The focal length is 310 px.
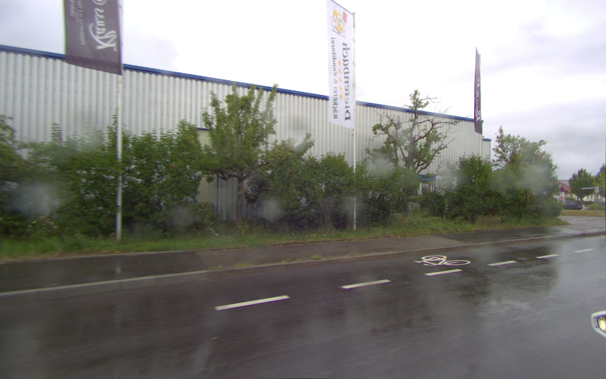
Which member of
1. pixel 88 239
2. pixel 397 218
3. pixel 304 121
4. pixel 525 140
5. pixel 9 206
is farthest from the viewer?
pixel 525 140

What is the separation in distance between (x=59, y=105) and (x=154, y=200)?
5.43 m

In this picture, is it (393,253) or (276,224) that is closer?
(393,253)

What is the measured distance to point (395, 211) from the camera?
13.0 meters

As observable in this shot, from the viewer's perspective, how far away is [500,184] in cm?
1283

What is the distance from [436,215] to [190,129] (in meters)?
10.2

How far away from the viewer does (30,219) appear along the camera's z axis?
812 cm

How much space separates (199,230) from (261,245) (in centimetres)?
251

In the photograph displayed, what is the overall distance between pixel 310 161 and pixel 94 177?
20.2 ft

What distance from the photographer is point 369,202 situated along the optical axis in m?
11.3

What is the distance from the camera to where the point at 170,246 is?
23.8ft

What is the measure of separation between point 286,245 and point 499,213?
1111cm

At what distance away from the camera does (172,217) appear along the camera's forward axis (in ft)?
30.6

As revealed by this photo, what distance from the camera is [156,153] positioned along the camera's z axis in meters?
8.66

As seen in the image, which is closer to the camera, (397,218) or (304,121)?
(397,218)

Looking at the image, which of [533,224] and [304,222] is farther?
[533,224]

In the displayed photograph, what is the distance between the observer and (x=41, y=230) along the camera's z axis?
799 centimetres

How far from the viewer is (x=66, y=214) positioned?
8.68 metres

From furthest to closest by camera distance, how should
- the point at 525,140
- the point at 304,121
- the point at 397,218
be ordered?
the point at 525,140 > the point at 304,121 > the point at 397,218

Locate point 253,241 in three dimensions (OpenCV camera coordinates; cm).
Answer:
(-133, 123, 795)

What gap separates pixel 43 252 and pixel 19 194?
368 cm

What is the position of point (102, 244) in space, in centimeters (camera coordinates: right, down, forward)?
(-464, 116, 710)

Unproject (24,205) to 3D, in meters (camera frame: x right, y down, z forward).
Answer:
(-7.62, 0.35, 8.43)
